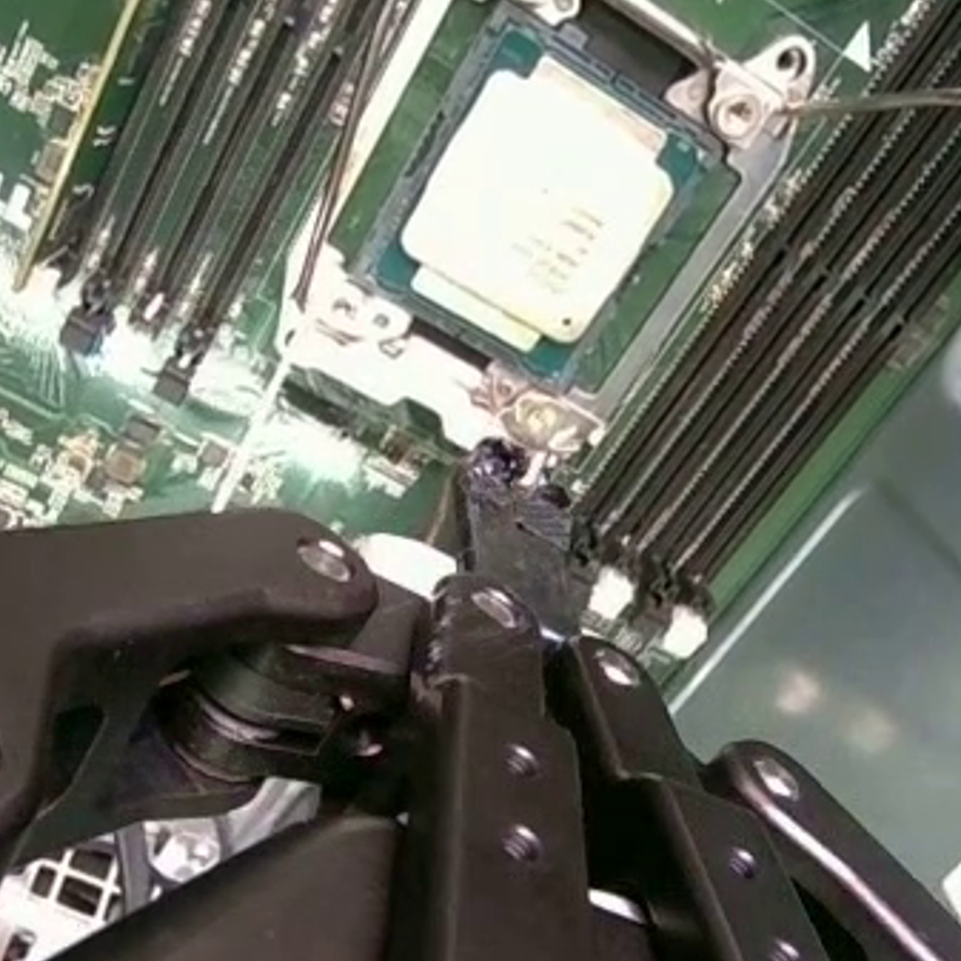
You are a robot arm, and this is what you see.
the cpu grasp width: 4.3 cm
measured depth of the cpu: 21.7 cm
